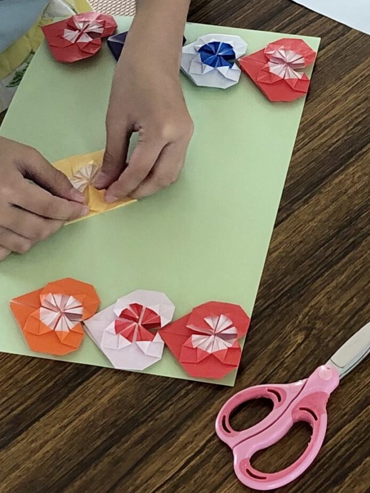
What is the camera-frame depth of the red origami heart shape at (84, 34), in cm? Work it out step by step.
Opposite edges: (48, 48), (116, 24)
True span parallel to the image plane ≈ 6.5 cm
Span in pixels = sqrt((116 - 48)^2 + (48 - 24)^2) = 72 px
Focal length ≈ 730 px
Distance from the camera = focal length * true span / span in pixels = 730 * 6.5 / 72 = 65.9 cm
